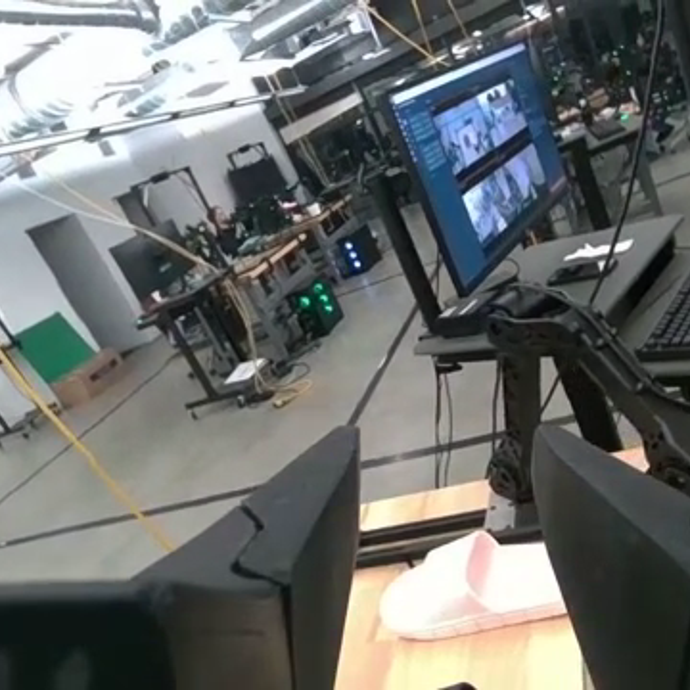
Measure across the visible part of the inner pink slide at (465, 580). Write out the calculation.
True span ≈ 8.9 cm
Edges: (458, 541), (476, 631)
Span in pixels = √((476 − 458)² + (631 − 541)²) = 92 px
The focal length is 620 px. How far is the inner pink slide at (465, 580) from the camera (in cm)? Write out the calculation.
Distance from the camera = focal length × true span / span in pixels = 620 × 8.9 / 92 = 60.0 cm
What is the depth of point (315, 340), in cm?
532.4
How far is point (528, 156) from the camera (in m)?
1.484
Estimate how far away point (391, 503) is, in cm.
119.6
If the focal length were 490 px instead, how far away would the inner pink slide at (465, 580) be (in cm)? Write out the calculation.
Distance from the camera = focal length × true span / span in pixels = 490 × 8.9 / 92 = 47.4 cm
